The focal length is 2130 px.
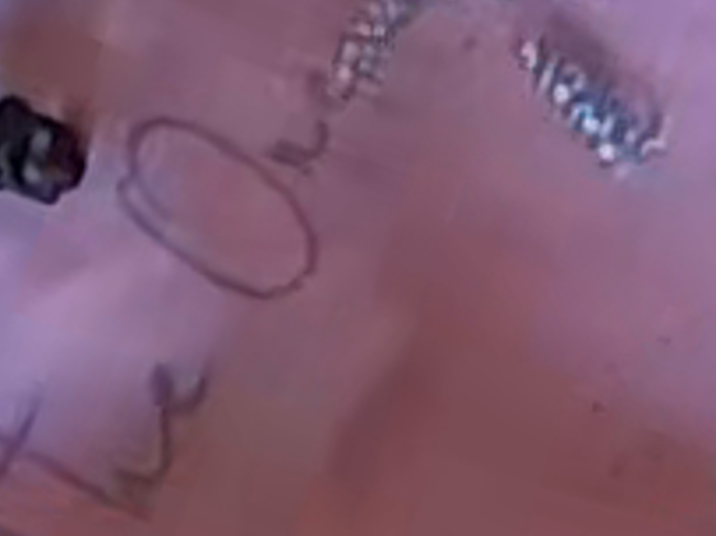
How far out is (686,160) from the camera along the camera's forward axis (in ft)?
0.951

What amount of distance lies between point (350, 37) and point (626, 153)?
43 millimetres

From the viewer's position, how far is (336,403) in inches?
10.80

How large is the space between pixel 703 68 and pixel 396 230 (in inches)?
1.94

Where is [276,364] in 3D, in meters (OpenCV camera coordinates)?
(-0.011, 0.013, 0.279)

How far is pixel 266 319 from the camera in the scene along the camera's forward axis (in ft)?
0.930

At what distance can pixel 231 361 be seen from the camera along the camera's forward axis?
28.1 cm

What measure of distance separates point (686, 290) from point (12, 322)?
0.089 meters

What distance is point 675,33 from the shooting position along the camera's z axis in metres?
0.300

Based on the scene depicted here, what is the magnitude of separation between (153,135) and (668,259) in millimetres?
73

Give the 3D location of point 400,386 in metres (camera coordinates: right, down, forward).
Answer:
(0.005, 0.015, 0.275)

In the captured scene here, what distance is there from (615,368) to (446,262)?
0.028 metres

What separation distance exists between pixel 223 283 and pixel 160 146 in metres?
0.022

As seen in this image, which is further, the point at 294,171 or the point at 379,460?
the point at 294,171

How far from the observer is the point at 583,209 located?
28.9cm

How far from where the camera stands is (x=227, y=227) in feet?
0.951

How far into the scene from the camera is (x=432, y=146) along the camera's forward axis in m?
0.295

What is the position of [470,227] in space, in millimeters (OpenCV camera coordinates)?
(15, -5, 289)

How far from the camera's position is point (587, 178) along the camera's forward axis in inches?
11.43
